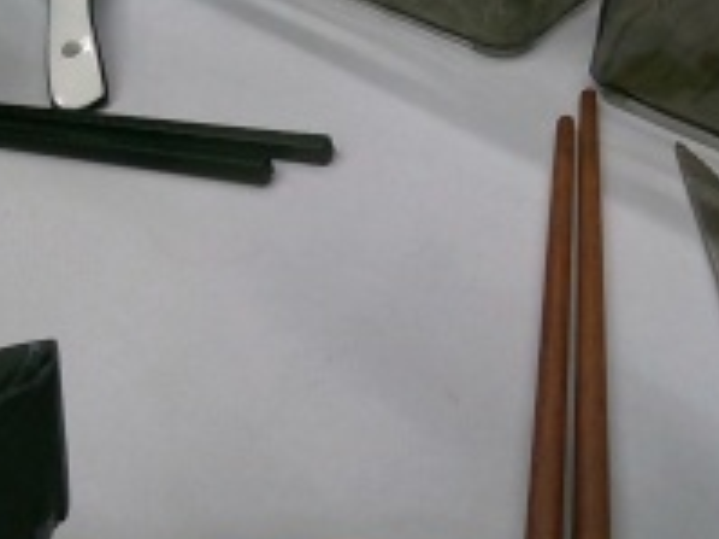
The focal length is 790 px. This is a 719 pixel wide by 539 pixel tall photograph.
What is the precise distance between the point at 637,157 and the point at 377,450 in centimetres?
10.5

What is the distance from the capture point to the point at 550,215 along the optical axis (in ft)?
0.623

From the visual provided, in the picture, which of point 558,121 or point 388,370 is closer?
point 388,370

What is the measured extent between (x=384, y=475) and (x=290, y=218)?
0.075 metres

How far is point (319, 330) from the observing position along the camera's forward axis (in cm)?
17.4

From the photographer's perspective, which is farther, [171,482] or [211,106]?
[211,106]

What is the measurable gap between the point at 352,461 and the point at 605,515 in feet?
0.156

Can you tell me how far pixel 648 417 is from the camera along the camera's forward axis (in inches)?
6.02

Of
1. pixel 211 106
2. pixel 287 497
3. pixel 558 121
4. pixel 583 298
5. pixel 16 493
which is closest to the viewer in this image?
pixel 16 493

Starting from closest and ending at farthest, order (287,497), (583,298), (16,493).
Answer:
(16,493) → (287,497) → (583,298)

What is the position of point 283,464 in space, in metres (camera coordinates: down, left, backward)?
(0.039, 0.015, -0.153)

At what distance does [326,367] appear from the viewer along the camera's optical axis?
168mm

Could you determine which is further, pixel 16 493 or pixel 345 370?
pixel 345 370

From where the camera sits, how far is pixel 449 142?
213mm

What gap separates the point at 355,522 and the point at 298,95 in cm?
13.3

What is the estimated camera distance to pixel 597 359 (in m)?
0.159

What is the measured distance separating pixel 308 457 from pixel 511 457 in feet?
0.129

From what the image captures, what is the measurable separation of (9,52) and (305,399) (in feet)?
0.583

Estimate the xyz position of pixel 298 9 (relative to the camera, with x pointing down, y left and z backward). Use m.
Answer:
(-0.085, 0.020, -0.263)

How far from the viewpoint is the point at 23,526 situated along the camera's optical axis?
0.073m

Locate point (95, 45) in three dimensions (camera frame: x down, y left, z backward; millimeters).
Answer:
(-68, 80, -241)

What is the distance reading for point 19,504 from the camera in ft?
0.238

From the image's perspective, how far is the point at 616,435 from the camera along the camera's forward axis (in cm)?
15.1
